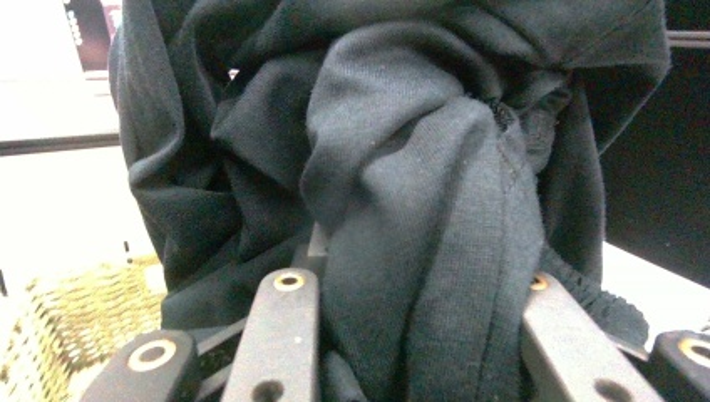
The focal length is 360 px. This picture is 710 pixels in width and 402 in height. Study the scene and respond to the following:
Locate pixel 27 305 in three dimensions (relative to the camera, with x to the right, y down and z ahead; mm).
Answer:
(-273, 87, 301)

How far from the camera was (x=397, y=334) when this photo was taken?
64 mm

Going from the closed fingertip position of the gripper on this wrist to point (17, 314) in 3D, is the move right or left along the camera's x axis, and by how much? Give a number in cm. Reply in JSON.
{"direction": "left", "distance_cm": 27.3}

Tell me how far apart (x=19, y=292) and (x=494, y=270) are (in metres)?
0.390

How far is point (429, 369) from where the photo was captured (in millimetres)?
60

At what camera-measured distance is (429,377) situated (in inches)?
2.38

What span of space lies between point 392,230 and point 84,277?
0.394 m

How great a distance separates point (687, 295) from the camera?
0.537 meters

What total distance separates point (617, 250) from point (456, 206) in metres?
0.745

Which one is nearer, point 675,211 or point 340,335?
point 340,335

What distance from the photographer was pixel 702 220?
0.586 meters

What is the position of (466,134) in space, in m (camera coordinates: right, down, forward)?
(0.020, -0.012, 0.067)

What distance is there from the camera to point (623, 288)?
54.2 centimetres

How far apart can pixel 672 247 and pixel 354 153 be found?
31.13 inches

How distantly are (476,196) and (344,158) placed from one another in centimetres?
2.5

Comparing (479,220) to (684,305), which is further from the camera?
(684,305)

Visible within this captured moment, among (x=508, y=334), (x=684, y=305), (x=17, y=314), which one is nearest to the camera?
(x=508, y=334)

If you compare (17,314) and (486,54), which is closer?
(486,54)

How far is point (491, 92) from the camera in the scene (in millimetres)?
77

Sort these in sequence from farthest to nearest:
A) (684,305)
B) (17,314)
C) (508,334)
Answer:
1. (684,305)
2. (17,314)
3. (508,334)

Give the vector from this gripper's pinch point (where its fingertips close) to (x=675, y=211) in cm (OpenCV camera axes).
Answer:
(53.6, 1.0, 50.0)

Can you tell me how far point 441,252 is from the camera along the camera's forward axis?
63mm

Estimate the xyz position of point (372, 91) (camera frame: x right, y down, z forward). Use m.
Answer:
(0.003, -0.021, 0.070)

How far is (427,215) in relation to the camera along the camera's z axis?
0.062 meters

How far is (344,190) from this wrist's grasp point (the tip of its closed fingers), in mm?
45

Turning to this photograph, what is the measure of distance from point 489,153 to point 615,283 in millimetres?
627

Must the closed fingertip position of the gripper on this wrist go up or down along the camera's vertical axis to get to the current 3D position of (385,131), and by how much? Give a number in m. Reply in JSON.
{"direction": "up", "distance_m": 0.020}
